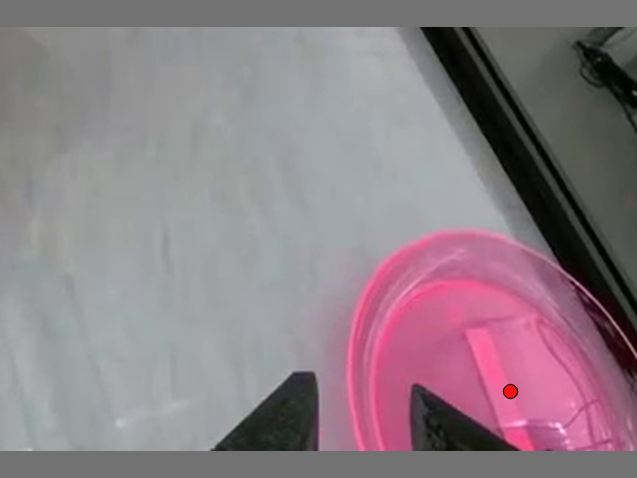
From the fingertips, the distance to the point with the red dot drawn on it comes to 15.9 cm.
